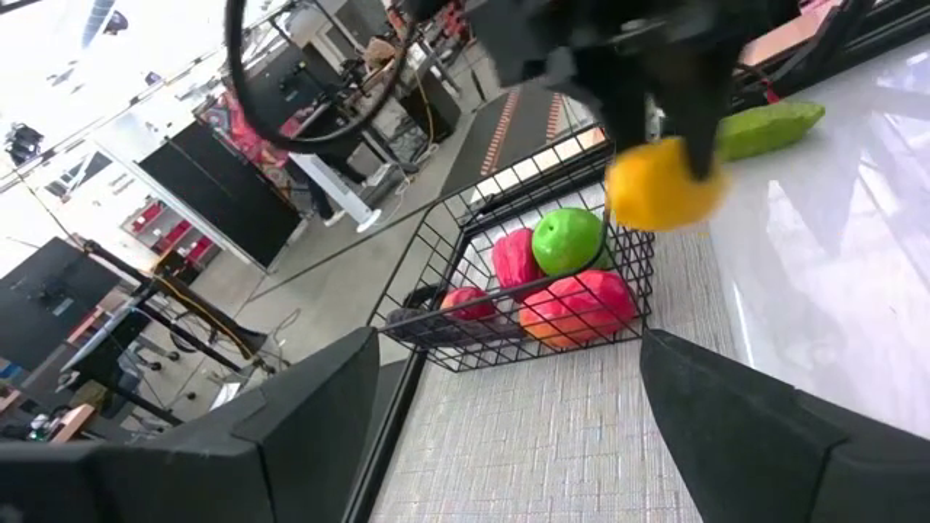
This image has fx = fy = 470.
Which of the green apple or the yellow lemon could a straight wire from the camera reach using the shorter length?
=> the yellow lemon
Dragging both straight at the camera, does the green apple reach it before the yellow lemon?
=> no
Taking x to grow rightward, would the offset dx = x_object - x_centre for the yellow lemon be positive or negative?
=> positive
